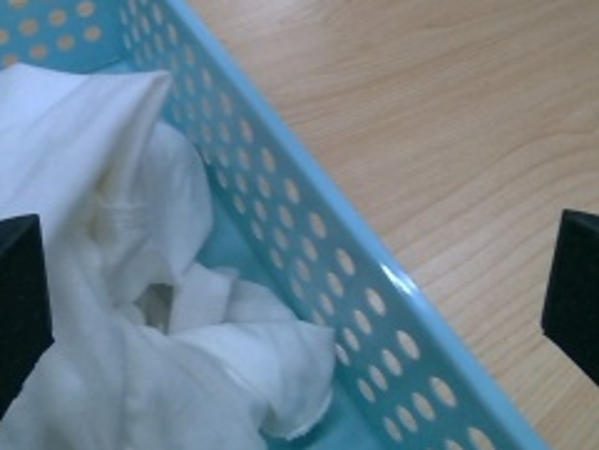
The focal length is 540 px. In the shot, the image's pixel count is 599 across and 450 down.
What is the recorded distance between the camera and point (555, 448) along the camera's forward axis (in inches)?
8.59

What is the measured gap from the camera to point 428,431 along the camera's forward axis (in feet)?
0.558

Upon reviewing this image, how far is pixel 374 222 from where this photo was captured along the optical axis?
0.261 meters

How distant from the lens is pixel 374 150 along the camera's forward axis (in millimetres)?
283

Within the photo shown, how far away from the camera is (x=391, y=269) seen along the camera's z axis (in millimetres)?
154

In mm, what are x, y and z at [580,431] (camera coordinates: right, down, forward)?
(107, 79, 223)

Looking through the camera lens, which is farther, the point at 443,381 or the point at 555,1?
the point at 555,1

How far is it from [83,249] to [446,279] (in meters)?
0.167

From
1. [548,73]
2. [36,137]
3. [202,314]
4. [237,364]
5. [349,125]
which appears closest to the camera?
[36,137]

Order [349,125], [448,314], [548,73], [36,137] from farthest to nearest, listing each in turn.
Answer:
[548,73], [349,125], [448,314], [36,137]

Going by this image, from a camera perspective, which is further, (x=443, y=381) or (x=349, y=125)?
(x=349, y=125)

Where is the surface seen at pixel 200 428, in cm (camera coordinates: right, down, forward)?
(-2.9, 5.8, 15.4)

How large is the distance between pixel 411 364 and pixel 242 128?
0.322ft

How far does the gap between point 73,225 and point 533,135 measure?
25.3cm

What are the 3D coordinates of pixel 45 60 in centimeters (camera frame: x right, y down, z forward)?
(-13.6, -8.8, 27.1)

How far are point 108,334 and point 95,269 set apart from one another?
1.7cm

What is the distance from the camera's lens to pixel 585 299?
0.289 ft

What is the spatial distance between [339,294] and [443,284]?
0.081 meters

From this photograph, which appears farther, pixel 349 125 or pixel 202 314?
pixel 349 125

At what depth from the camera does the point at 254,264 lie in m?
0.239

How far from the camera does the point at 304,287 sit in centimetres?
20.7

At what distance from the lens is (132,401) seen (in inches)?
5.45

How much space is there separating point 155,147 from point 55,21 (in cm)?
12.9
